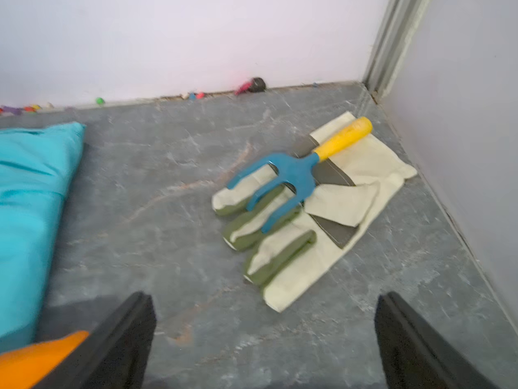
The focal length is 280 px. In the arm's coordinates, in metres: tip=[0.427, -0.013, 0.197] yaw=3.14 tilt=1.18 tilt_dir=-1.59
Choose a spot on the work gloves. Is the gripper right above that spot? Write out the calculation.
Work gloves: at (295, 255)
Where the gripper would land: (248, 373)
Error right in the image ≈ 0.045 m
Error up in the image ≈ 0.090 m
Image right, in the arm's axes = (cos(yaw), sin(yaw)) = (cos(3.14), sin(3.14)) = (-1.000, 0.002)
Image up, in the arm's axes = (-sin(yaw), cos(yaw)) = (-0.002, -1.000)
Move = error right × image right + error up × image up = 0.045 × (-1.000, 0.002) + 0.090 × (-0.002, -1.000) = (-0.045, -0.090) m
Target = tip + move = (0.427, -0.013) + (-0.045, -0.090) = (0.382, -0.103) m
Length of the move = √((-0.045)² + (-0.090)²) = 0.101 m
Lined up (within 0.02 m)? 0.101 ≥ 0.02, so no
